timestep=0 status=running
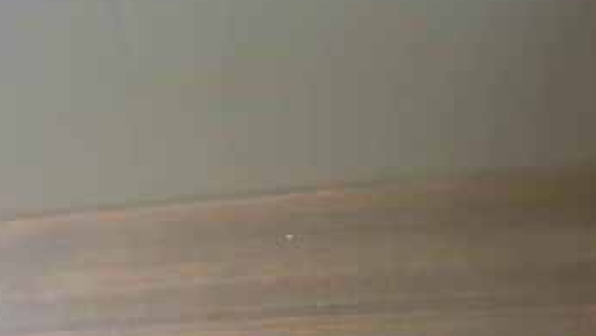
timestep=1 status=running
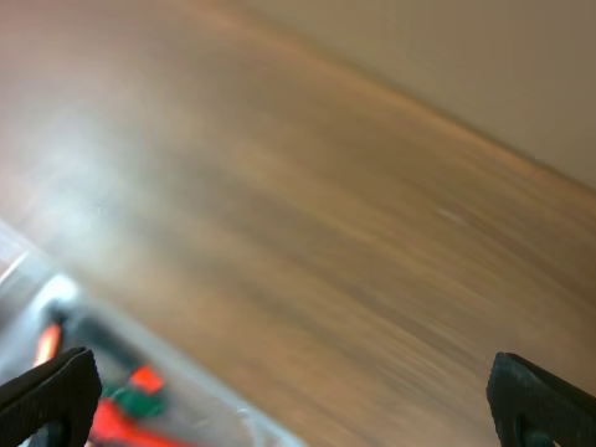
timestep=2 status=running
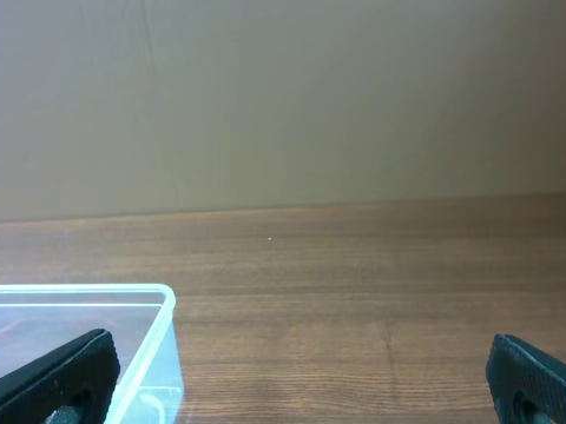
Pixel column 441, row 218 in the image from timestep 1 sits 0.415 m from the camera.
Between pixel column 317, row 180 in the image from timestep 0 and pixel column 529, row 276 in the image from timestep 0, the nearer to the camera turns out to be pixel column 529, row 276 in the image from timestep 0.
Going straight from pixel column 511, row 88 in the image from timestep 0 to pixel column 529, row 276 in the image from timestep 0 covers 0.233 m.
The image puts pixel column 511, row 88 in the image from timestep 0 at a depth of 0.586 m.
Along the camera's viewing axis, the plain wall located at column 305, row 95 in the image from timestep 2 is 0.564 m out.
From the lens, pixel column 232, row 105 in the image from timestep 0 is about 0.610 m away.
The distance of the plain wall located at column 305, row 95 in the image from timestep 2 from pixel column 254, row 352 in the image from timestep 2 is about 0.373 m.
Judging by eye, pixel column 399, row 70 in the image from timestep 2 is 0.540 m from the camera.
